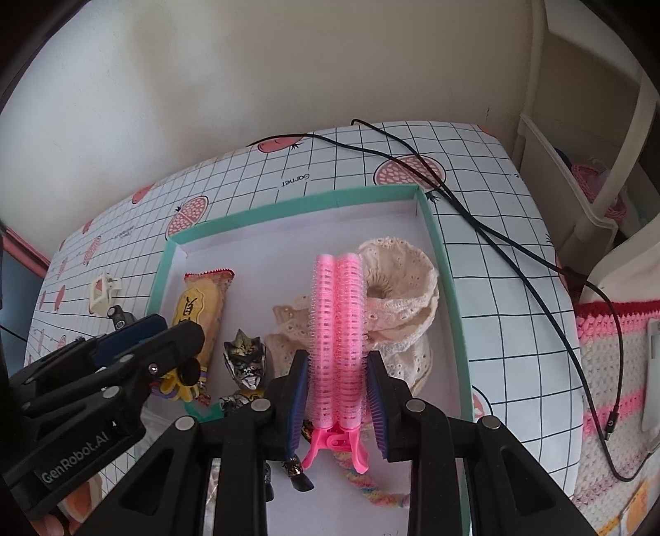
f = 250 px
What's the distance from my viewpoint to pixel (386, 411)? 7.7 centimetres.
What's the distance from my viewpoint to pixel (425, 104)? 27.9 centimetres.
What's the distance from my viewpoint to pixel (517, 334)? 13.7 centimetres.
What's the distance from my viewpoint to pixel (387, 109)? 29.8 centimetres.
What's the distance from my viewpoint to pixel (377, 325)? 12.0 centimetres.
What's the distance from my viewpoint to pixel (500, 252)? 16.1 centimetres.
